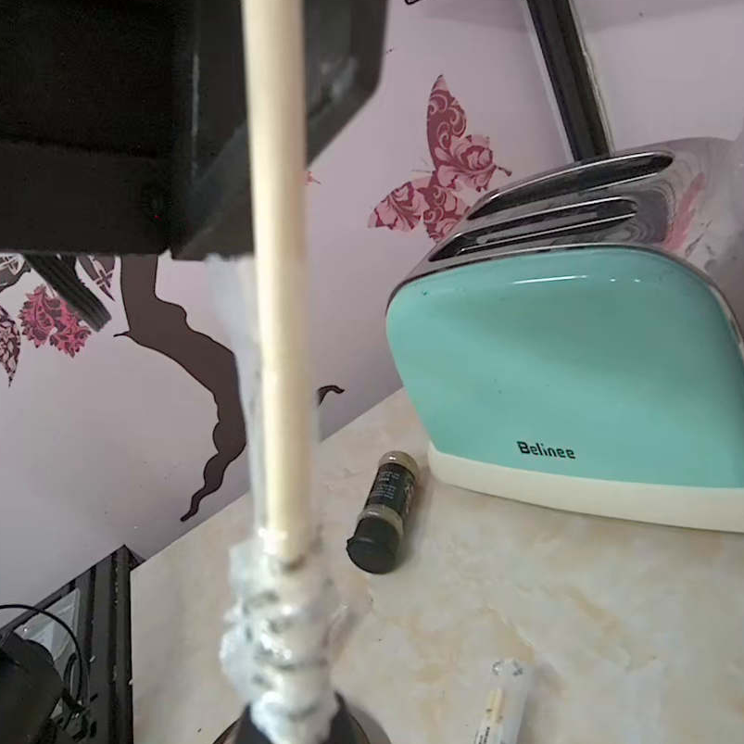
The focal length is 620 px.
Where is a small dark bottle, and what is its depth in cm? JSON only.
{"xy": [372, 546], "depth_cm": 51.4}
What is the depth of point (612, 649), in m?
0.382
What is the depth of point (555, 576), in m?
0.443
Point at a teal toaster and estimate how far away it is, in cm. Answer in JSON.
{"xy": [619, 357], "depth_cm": 37.4}
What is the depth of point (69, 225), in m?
0.127
